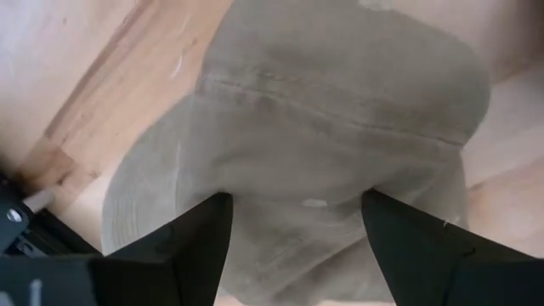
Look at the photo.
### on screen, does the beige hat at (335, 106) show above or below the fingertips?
Above.

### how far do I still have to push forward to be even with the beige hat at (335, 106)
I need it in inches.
About 0.9 in.

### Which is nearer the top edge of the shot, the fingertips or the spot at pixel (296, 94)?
The spot at pixel (296, 94).

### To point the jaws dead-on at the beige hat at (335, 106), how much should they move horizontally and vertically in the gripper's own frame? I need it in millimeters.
Right 16 mm, then up 34 mm.

